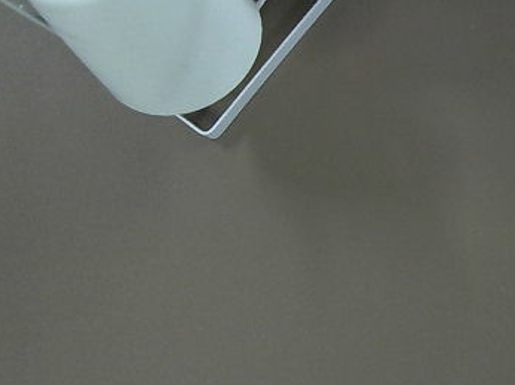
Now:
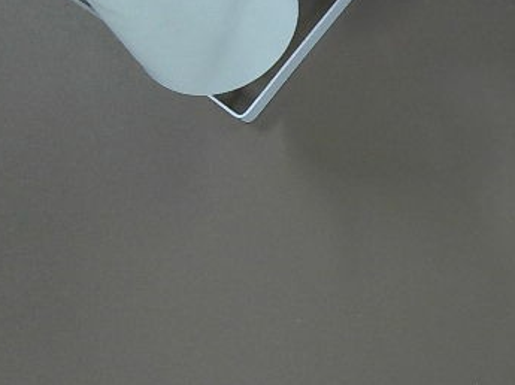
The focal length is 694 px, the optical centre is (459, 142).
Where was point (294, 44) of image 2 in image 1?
[258, 63]
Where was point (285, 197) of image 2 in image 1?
[251, 214]
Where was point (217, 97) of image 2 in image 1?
[183, 116]
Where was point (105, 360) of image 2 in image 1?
[69, 377]
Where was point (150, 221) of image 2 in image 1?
[115, 238]
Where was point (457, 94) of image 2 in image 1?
[421, 112]
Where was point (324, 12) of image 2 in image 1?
[288, 32]
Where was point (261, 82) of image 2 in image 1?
[226, 101]
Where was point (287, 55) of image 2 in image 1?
[251, 75]
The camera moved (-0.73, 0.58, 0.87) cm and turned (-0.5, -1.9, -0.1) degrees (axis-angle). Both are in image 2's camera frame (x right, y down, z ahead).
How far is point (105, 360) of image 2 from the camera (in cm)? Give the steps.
Match in image 1: (69, 377)
Lens distortion: small
Corrected for the turn = (69, 377) rotated by (0.5, 1.9, 0.1) degrees = (99, 366)
Disparity in x = 99 - 105 = -6 px, too small to triangulate
Estimated depth: about 37.2 cm
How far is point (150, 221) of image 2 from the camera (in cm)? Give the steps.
Match in image 1: (115, 238)
Lens distortion: small
Corrected for the turn = (115, 238) rotated by (0.5, 1.9, 0.1) degrees = (143, 230)
Disparity in y = 230 - 221 = 9 px, too small to triangulate
Estimated depth: about 38.3 cm
